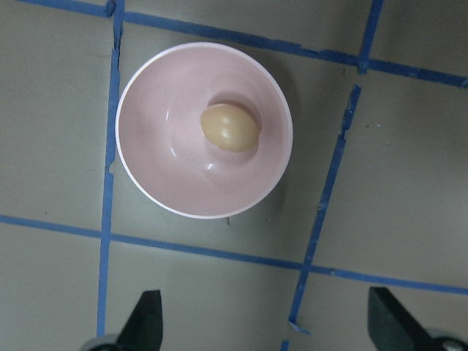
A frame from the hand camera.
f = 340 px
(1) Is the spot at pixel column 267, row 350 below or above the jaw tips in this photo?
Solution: below
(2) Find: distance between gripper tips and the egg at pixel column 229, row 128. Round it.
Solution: ~0.19 m
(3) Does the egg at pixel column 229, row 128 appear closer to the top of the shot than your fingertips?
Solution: yes
